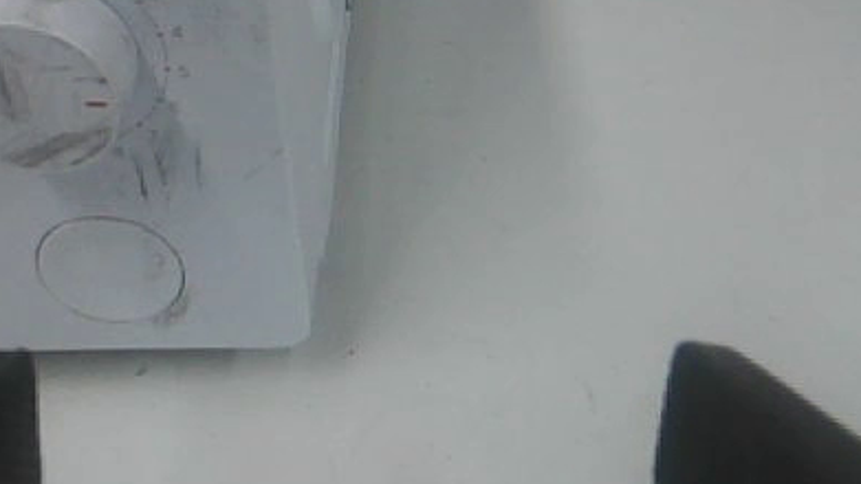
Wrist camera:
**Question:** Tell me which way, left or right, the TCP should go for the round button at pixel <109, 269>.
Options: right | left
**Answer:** left

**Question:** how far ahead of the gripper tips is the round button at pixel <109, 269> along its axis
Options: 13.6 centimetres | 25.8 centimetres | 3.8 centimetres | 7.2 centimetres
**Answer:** 13.6 centimetres

